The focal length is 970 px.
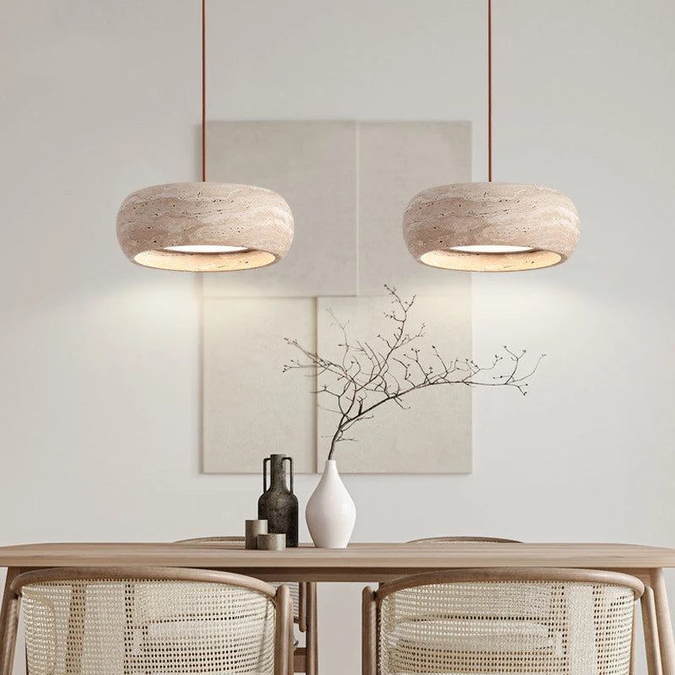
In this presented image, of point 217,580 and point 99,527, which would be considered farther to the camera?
point 99,527

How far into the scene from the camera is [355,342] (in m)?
3.96

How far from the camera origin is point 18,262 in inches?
159

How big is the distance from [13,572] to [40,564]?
14 cm

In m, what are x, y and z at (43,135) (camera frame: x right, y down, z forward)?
(-1.24, -0.85, 4.09)

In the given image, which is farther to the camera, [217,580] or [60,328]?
[60,328]

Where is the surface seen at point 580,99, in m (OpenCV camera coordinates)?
(1.02, -1.00, 4.07)

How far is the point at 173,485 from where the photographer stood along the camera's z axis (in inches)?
155

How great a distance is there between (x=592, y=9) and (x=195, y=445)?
8.10 feet

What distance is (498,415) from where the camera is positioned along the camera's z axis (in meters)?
3.94

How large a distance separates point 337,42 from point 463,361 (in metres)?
1.45

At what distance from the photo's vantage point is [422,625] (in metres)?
2.02

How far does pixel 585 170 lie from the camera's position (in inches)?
159

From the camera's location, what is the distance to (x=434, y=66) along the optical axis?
4.08 metres

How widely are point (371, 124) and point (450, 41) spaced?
0.49 meters

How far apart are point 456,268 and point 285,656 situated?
1.33 metres

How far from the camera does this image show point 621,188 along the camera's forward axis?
13.2ft

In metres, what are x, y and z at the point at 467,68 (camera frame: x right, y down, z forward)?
(0.55, -1.13, 4.07)

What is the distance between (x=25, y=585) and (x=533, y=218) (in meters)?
1.51

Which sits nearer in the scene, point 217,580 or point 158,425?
point 217,580

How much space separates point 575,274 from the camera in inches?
157
